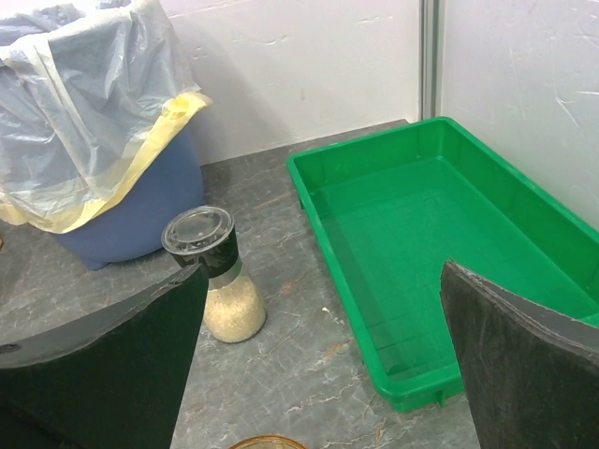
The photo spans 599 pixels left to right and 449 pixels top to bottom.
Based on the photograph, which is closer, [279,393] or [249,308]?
[279,393]

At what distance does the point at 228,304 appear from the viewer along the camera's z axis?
1.266ft

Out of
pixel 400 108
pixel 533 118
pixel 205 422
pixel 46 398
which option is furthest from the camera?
pixel 400 108

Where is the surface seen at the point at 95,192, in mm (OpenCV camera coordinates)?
(-210, -33, 431)

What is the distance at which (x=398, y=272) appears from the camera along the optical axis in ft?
1.452

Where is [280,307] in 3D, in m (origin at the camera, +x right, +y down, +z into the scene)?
(-0.020, 0.089, 0.439)

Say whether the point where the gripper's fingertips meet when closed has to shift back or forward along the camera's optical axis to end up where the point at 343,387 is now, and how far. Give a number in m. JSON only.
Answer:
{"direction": "forward", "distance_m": 0.206}

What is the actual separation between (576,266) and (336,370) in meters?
0.255

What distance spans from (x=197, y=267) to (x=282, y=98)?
58.1 centimetres

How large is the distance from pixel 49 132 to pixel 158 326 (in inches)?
13.82

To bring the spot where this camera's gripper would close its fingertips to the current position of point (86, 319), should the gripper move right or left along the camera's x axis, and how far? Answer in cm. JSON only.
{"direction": "left", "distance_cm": 5.7}

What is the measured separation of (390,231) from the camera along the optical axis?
0.496 m

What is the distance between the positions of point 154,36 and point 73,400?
41.0 centimetres

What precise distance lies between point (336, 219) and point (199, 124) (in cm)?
30.5

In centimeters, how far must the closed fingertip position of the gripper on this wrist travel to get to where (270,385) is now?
25.9

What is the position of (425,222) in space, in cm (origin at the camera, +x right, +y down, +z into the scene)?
(15.8, -0.3, 49.8)

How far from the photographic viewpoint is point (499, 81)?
1.633 feet

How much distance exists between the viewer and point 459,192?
53.0 cm

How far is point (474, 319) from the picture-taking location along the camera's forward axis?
0.113 m

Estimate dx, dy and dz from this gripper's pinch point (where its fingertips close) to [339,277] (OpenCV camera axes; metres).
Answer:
(0.029, 0.031, 0.222)

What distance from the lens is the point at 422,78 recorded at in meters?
0.680

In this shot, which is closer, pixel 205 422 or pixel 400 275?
pixel 205 422

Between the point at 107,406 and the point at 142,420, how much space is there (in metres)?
0.019

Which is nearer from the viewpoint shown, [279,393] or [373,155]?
[279,393]

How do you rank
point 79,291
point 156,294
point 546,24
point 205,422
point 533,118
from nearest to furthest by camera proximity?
1. point 156,294
2. point 205,422
3. point 546,24
4. point 533,118
5. point 79,291

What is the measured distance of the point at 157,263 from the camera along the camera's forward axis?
535 millimetres

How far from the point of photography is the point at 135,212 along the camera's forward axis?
0.475m
